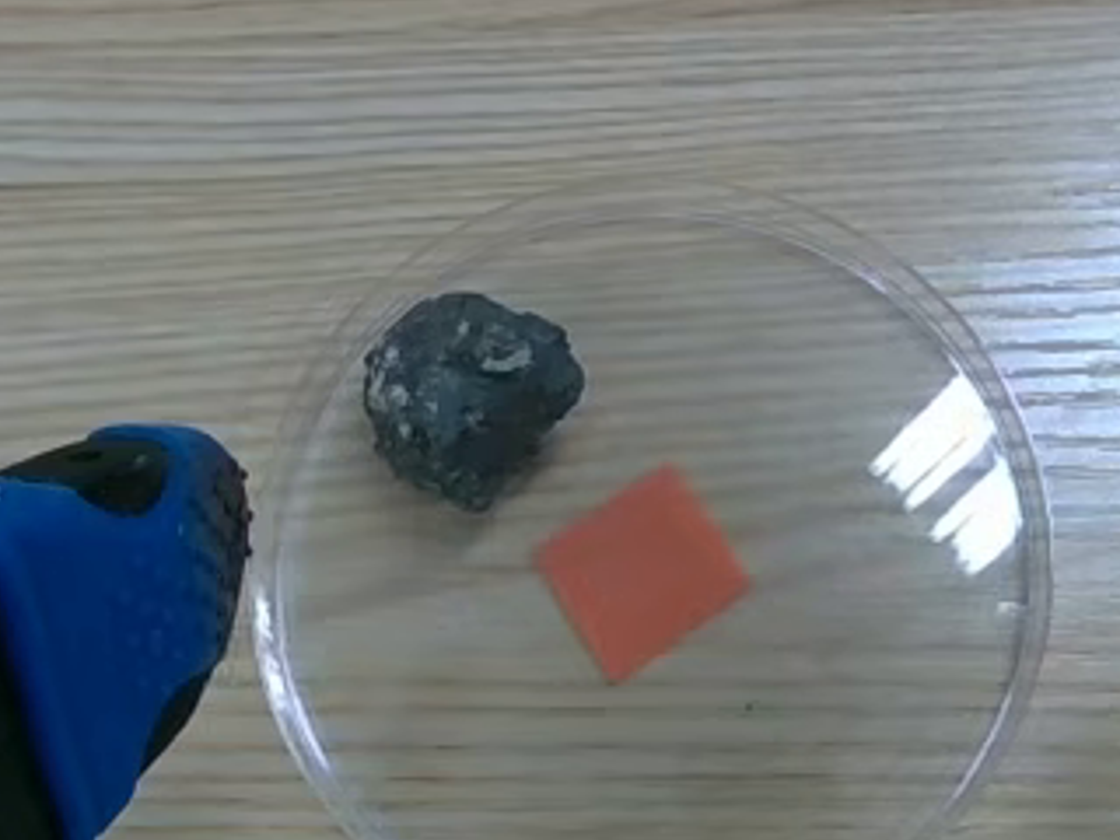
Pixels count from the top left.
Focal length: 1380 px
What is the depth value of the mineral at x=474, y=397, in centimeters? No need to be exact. Around 15 centimeters.
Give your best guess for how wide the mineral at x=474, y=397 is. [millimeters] Close to 23 millimeters.
